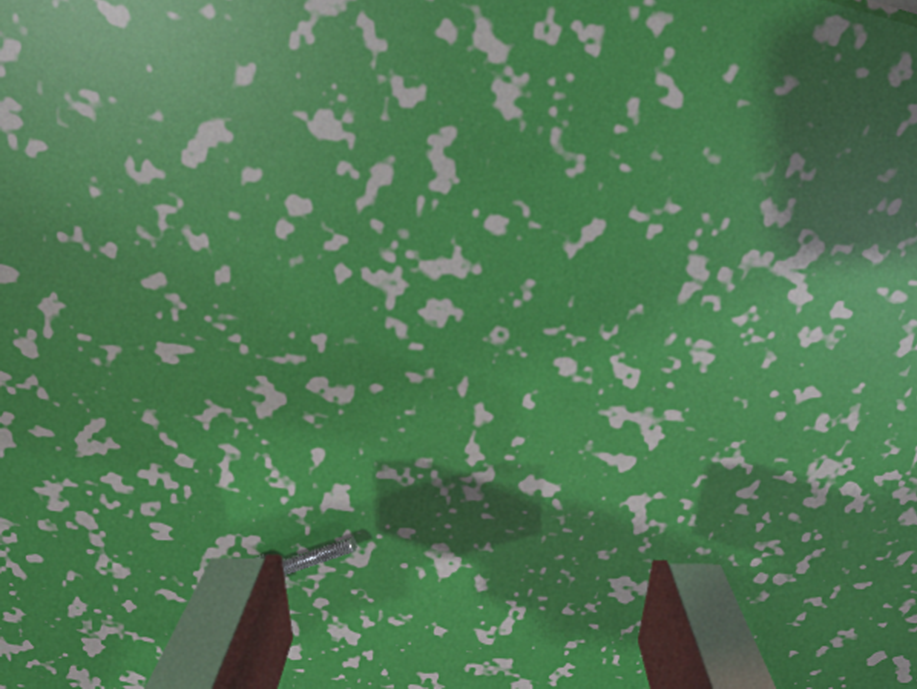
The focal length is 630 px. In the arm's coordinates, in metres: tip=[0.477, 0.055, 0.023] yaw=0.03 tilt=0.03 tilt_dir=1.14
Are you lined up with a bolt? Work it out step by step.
Bolt: at (318, 556)
Going straight down, the gripper lands at: (468, 470)
Offset right in the picture ≈ -0.030 m
Offset up in the picture ≈ -0.017 m
Picture right, in the arm's axes = (cos(yaw), sin(yaw)) = (cos(0.03), sin(0.03)) = (1.000, 0.030)
Picture up, in the arm's axes = (-sin(yaw), cos(yaw)) = (-0.030, 1.000)
Move = offset right × picture right + offset up × picture up = -0.030 × (1.000, 0.030) + (-0.017) × (-0.030, 1.000) = (-0.029, -0.018) m
New position = tip + move = (0.477, 0.055) + (-0.029, -0.018) = (0.448, 0.037) m
Distance to move = √((-0.029)² + (-0.018)²) = 0.034 m
Lined up (within 0.02 m)? 0.034 ≥ 0.02, so no
